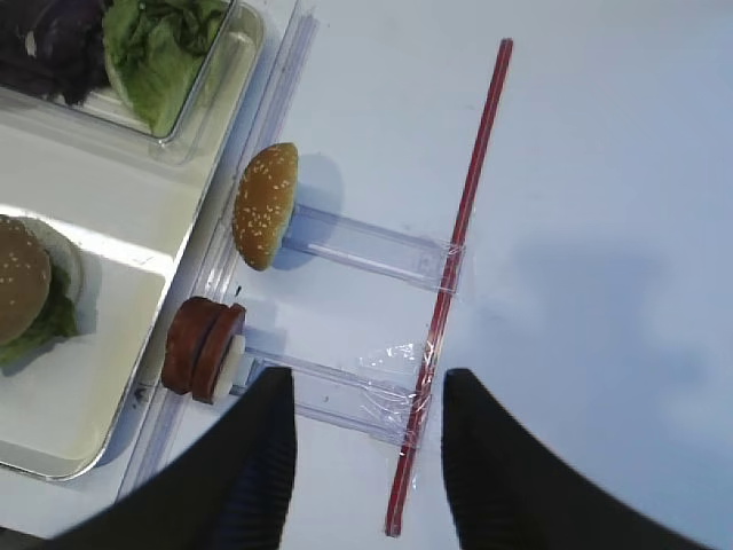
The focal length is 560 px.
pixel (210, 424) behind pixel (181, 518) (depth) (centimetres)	32.1
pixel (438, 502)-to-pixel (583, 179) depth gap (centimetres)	7.2
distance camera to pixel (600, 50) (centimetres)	49.0
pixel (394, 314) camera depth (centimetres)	41.8
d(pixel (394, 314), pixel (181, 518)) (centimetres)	35.3
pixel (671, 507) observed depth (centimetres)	39.7
